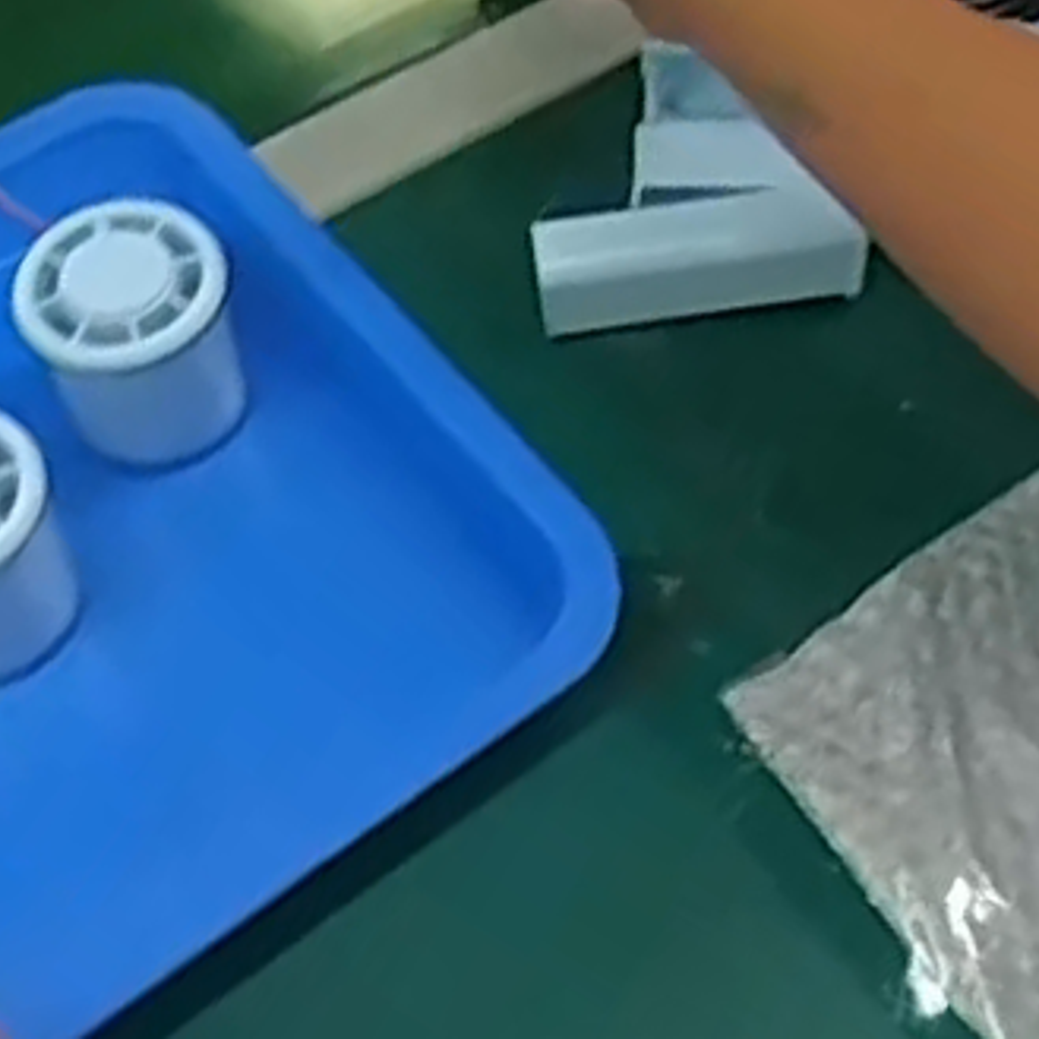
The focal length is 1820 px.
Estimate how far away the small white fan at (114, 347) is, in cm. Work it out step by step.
Edges: (127, 197), (127, 465)
Physical size ≈ 7.8 cm
Apparent size = 465 - 197 = 268 px
Depth = focal length · physical size / apparent size = 1820 · 7.8 / 268 = 53.0 cm
